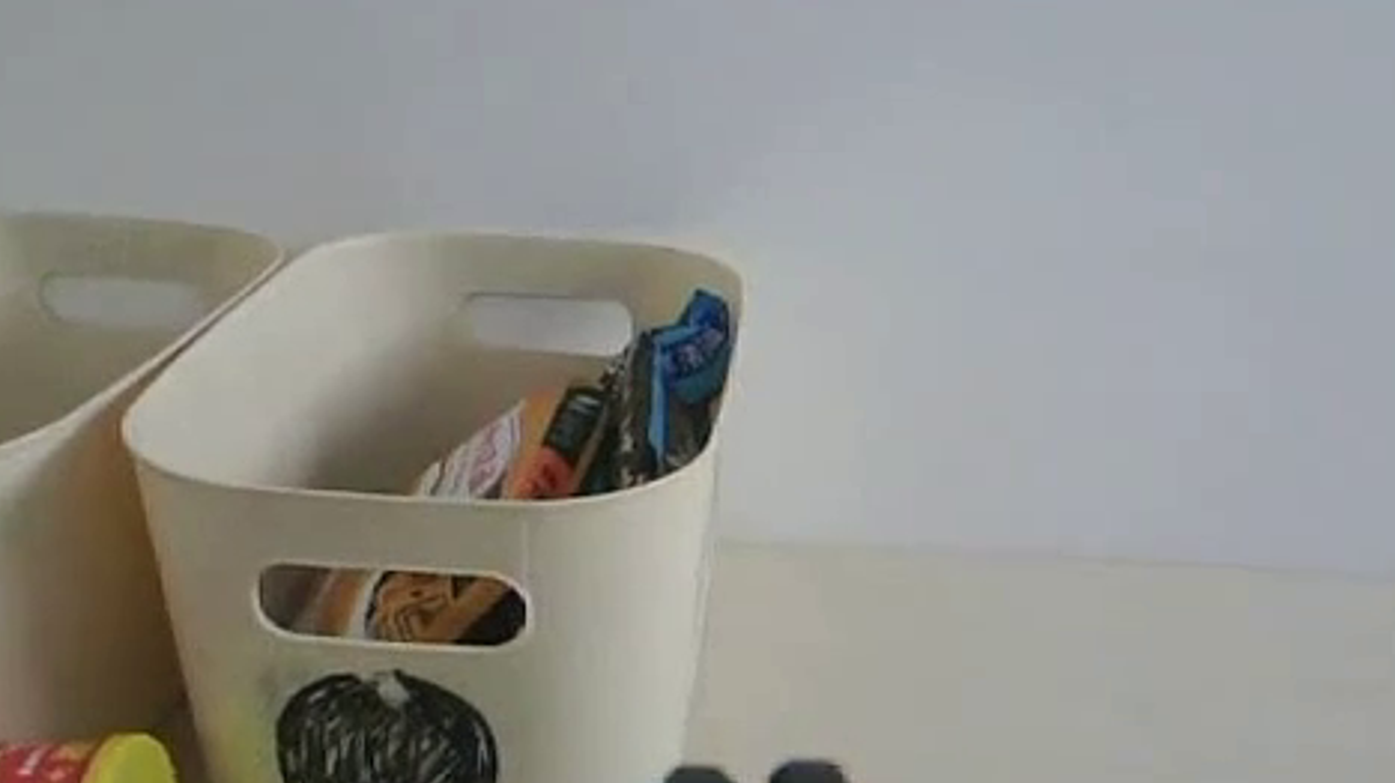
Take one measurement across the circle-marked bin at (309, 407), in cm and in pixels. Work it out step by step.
True size ≈ 16.3 cm
Opposite edges: (151, 526), (705, 568)
Size in pixels = √((705 − 151)² + (568 − 526)²) = 556 px
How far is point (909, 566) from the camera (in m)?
0.680
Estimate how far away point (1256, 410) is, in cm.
65.3
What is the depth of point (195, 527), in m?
0.419
